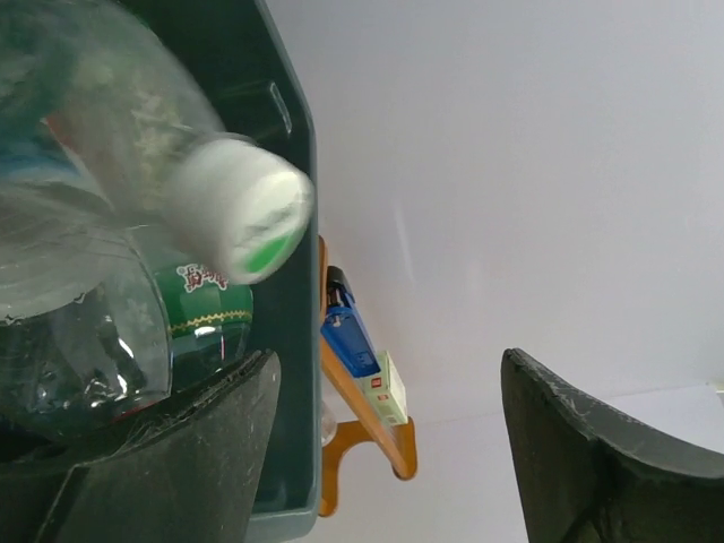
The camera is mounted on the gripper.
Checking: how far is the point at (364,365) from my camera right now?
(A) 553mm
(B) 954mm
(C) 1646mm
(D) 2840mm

(A) 553mm

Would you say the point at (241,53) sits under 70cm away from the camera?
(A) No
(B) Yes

(B) Yes

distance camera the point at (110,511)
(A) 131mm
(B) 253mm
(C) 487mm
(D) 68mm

(D) 68mm

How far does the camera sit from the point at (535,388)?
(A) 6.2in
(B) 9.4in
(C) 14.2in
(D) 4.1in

(D) 4.1in

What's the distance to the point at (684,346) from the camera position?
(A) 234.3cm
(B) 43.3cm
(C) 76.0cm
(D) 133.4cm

(C) 76.0cm

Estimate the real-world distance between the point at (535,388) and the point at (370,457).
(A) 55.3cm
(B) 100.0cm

(B) 100.0cm

